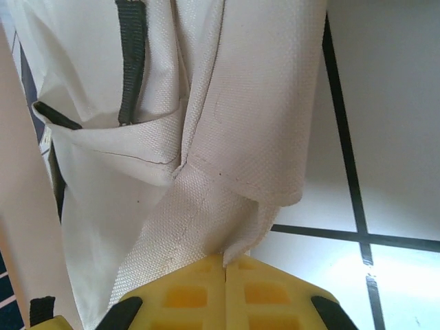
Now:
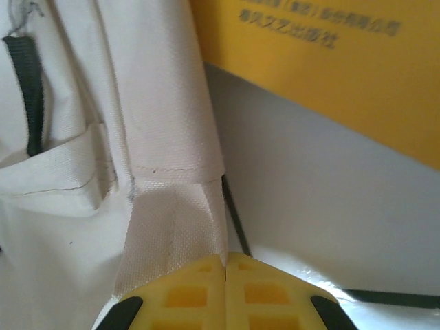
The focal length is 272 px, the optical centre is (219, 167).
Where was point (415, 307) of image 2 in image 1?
out of view
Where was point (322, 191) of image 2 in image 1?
out of view
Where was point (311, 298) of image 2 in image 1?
on the gripper
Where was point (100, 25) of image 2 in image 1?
out of view
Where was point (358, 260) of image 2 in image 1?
out of view
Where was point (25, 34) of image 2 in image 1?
out of view
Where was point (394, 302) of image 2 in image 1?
out of view
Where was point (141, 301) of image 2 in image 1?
on the gripper
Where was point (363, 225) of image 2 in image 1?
out of view
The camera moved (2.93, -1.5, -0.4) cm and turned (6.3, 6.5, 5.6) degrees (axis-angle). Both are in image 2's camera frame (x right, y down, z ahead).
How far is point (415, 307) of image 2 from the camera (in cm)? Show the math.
In image 1: out of view, so can't triangulate
Depth ≈ 7.4 cm
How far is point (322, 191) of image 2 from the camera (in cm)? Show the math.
In image 1: out of view, so can't triangulate
Depth ≈ 8.2 cm
